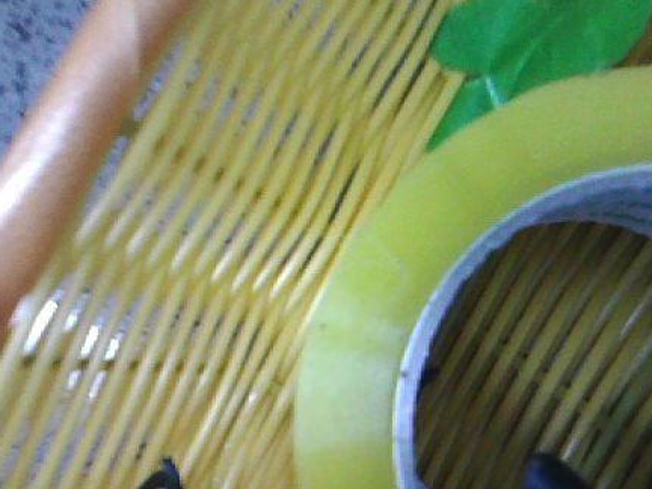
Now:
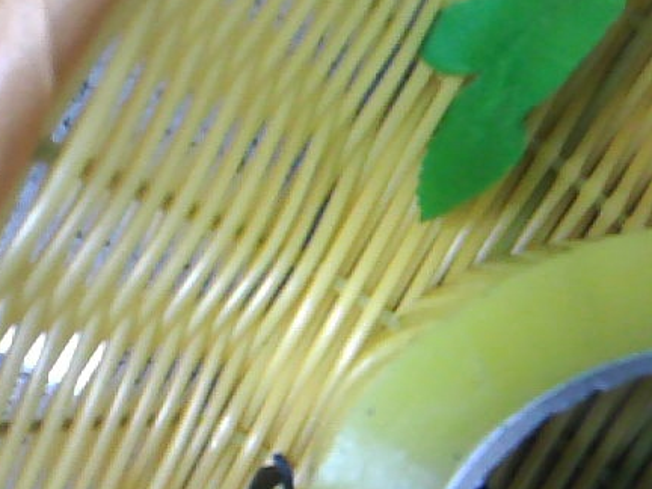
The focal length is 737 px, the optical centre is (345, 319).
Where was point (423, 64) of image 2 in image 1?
[432, 61]
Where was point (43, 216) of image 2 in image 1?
[124, 182]
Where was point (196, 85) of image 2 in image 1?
[245, 77]
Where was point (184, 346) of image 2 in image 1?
[229, 304]
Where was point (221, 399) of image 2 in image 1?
[259, 354]
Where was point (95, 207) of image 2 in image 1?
[163, 177]
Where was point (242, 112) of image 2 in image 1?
[280, 102]
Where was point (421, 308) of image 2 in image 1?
hidden
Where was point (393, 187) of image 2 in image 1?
[406, 170]
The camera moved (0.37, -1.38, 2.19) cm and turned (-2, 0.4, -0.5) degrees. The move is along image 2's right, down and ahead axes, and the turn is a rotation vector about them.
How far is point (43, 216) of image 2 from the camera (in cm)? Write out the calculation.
In image 1: (124, 182)
Lens distortion: small
With the camera's turn undone = (124, 182) rotated by (2, -0.4, 0.5) degrees = (118, 153)
Shift in x = 118 - 43 = 75 px
Pixels from centre = 118 - 345 = -227 px
Depth = (focal length · move right - pixels from centre · move ahead) / shift = (737 · 0.37 - (-227) · 2.19) / 75 = (272.69 - (-497.13)) / 75 = 769.82 / 75 = 10.3 cm
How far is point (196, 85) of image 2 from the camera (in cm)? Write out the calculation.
In image 1: (245, 77)
Lens distortion: small
With the camera's turn undone = (245, 77) rotated by (2, -0.4, 0.5) degrees = (241, 47)
Shift in x = 241 - 196 = 45 px
Pixels from centre = 241 - 345 = -104 px
Depth = (focal length · move right - pixels from centre · move ahead) / shift = (737 · 0.37 - (-104) · 2.19) / 45 = (272.69 - (-227.76)) / 45 = 500.45 / 45 = 11.1 cm
